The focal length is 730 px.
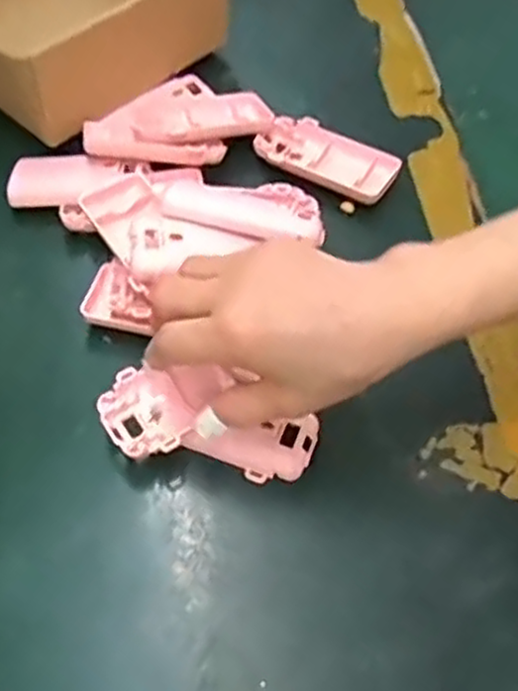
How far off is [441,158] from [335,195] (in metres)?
0.097

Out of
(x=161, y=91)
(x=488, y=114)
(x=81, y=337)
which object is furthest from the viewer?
(x=488, y=114)

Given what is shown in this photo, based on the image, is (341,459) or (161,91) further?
(161,91)

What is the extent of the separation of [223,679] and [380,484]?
5.10 inches

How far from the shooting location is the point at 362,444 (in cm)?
40.5

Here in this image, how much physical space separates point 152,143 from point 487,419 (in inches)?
10.78

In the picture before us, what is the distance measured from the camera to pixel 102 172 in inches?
19.27

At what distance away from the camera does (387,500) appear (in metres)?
0.391

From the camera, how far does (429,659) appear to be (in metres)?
0.346

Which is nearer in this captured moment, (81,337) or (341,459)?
(341,459)

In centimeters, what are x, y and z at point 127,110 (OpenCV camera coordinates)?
(-9.5, -16.8, 52.7)

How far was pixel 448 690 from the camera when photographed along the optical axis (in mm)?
339

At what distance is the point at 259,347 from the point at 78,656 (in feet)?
0.562

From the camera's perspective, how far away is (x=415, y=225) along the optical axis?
506 millimetres

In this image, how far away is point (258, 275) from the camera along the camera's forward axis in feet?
1.066

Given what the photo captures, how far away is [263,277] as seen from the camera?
32.3 cm

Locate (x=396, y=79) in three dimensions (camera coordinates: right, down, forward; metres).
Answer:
(0.102, -0.199, 0.576)

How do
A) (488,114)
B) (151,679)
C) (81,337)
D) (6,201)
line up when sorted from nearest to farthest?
(151,679) < (81,337) < (6,201) < (488,114)

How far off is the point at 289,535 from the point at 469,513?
95 millimetres

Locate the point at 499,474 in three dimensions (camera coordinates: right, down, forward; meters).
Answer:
(0.127, 0.069, 0.400)

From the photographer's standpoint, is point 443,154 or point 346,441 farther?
point 443,154

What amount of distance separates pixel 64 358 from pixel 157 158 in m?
0.153

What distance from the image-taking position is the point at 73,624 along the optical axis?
0.342 meters
